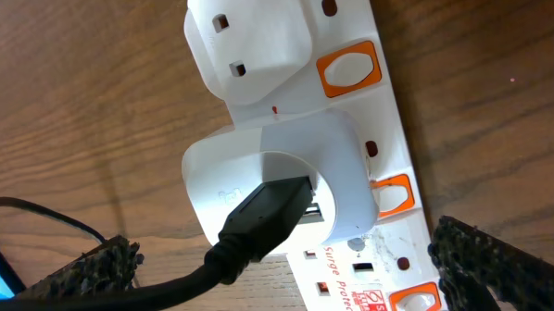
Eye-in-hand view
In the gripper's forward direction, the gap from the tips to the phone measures 0.140 m.
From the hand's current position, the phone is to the left.
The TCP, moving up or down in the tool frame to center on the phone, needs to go 0.183 m down.
